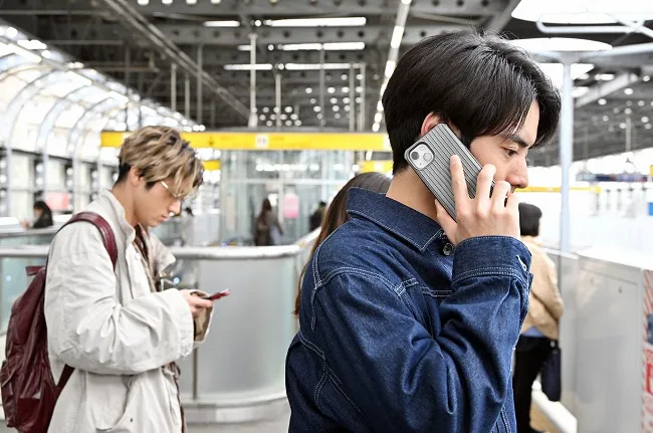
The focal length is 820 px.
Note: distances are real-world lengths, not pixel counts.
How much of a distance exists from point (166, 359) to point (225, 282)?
4130 mm

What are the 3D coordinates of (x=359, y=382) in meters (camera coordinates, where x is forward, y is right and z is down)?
(1.05, 0.04, 0.21)

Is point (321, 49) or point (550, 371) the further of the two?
point (321, 49)

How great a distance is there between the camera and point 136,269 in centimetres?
230

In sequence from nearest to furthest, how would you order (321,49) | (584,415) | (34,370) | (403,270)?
(403,270) → (34,370) → (584,415) → (321,49)

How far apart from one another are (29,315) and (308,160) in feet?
57.1

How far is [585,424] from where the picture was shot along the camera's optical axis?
4793 mm

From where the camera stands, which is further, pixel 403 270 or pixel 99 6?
pixel 99 6

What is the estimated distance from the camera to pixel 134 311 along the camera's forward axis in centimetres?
215

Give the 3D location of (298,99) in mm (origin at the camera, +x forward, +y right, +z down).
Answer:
(27531, -928, -3916)

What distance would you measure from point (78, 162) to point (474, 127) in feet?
80.8

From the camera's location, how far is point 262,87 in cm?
2477

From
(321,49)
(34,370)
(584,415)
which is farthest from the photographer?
(321,49)

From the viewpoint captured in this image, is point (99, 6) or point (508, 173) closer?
point (508, 173)

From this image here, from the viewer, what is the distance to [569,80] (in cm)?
618

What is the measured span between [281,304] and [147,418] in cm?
441

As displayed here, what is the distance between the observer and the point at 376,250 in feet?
3.68

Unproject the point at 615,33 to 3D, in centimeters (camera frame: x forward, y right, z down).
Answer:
(718, 253, -160)

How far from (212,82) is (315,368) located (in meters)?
21.1

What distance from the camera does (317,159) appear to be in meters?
19.6

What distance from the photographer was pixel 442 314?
108cm

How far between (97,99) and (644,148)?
72.4 ft

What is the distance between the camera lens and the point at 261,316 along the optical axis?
6.39 meters
